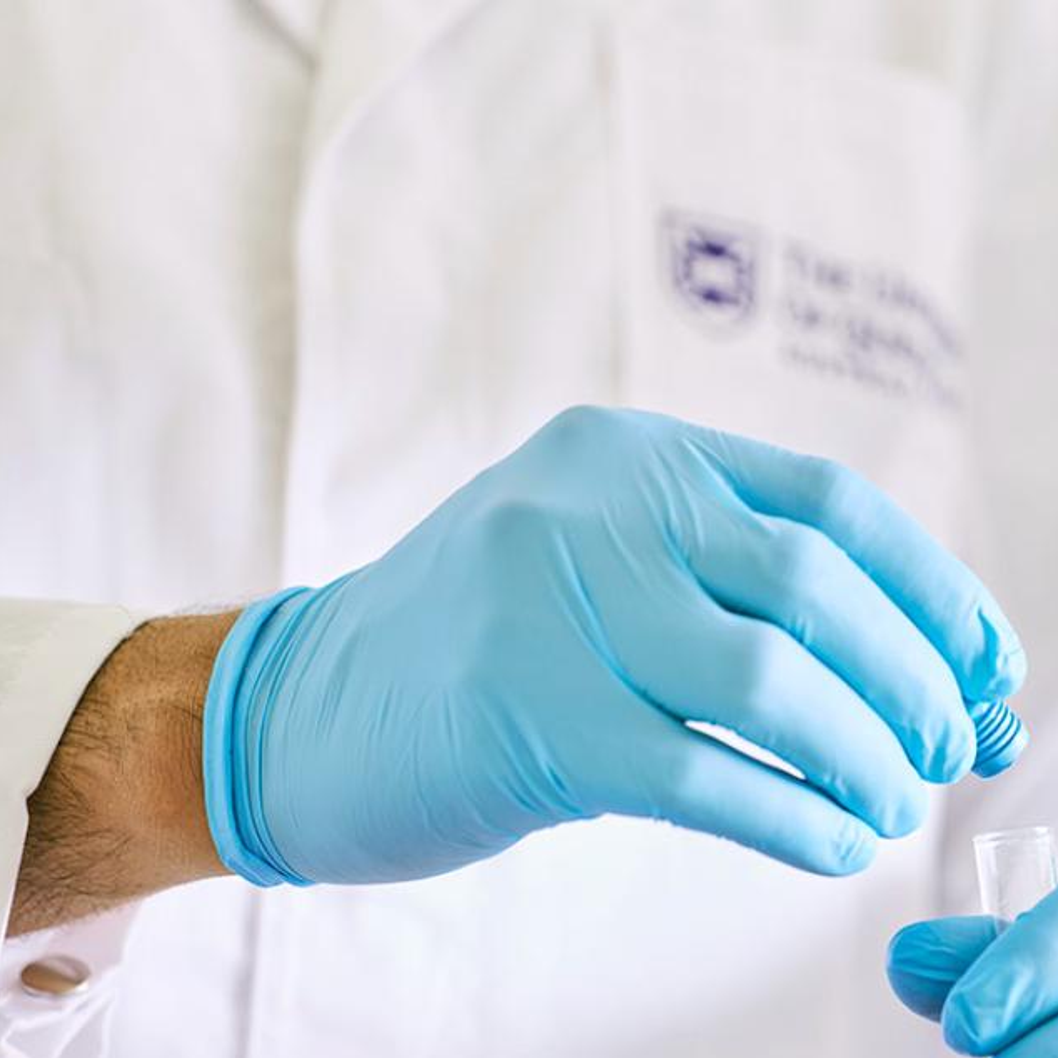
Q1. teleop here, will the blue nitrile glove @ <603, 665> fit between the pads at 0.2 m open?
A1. Yes

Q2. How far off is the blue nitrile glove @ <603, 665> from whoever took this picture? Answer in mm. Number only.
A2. 622

